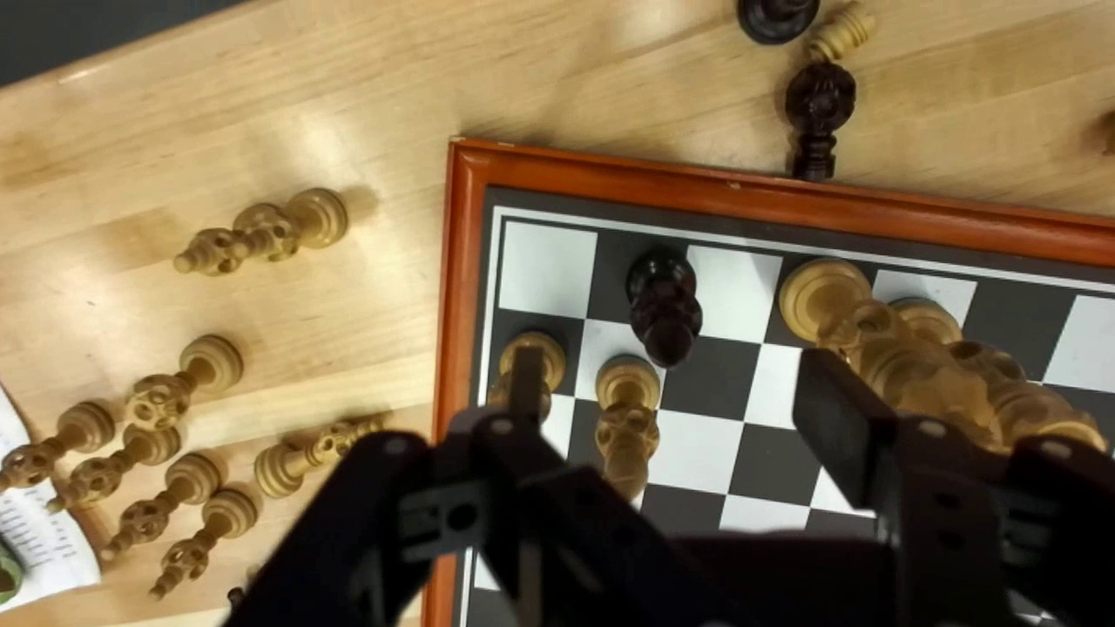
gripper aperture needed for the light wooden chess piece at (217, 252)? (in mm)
22
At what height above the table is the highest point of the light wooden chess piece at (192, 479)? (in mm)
65
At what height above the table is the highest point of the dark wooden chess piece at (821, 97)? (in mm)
24
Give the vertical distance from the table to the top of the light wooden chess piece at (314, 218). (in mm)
62
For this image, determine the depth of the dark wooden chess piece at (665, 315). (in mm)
228
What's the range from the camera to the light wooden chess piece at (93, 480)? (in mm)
314
